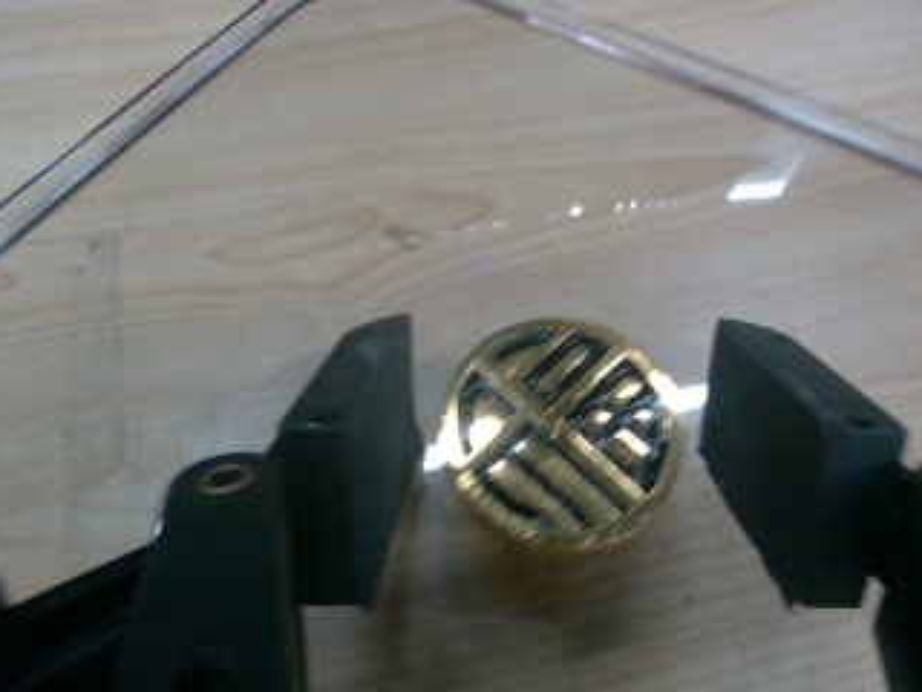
how wide the round brass knob is, in inches? Answer in JSON. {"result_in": 1.2}
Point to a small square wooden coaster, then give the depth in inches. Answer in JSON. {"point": null, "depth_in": null}
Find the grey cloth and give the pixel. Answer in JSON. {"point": null}
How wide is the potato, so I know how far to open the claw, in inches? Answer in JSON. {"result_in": null}
